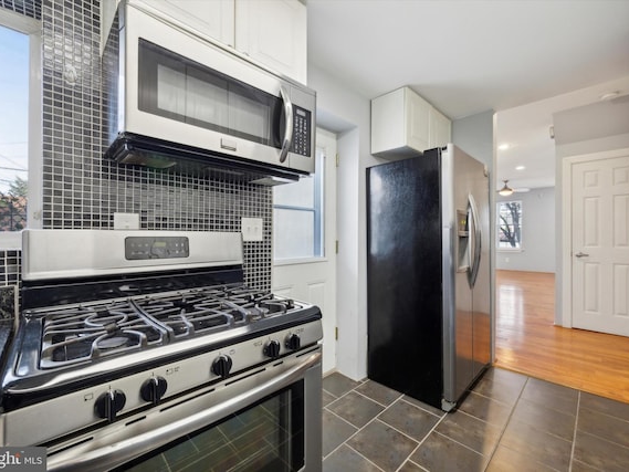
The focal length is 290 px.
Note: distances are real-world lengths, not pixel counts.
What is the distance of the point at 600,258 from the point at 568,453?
9.55 feet

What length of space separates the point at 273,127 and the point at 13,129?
0.95m

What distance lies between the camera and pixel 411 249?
84.0 inches

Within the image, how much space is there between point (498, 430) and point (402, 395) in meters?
0.63

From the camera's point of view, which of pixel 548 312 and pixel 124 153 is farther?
pixel 548 312

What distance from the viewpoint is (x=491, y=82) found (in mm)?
2294

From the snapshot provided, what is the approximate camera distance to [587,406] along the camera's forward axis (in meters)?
1.93

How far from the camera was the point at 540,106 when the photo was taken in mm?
3135

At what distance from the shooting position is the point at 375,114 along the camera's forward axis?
2542mm

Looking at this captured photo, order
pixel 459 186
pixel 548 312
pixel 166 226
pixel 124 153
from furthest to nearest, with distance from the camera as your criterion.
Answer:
pixel 548 312 → pixel 459 186 → pixel 166 226 → pixel 124 153

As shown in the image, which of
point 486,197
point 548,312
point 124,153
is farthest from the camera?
point 548,312

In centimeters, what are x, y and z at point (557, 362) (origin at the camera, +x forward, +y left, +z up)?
(263, -226, -117)

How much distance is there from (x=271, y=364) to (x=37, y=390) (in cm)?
55

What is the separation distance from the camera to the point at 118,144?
103 cm

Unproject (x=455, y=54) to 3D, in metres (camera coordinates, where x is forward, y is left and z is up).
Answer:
(1.97, -0.98, 1.25)

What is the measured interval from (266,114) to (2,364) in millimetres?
1103

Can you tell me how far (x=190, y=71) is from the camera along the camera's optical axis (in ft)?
3.46

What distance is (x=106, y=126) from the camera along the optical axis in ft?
3.81

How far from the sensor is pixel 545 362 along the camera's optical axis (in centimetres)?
264

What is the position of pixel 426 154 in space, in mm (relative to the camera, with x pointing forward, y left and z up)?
(2040, -796, 580)

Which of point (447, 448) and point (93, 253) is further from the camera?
point (447, 448)

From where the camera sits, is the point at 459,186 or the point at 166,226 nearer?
the point at 166,226

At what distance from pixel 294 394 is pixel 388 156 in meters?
2.25
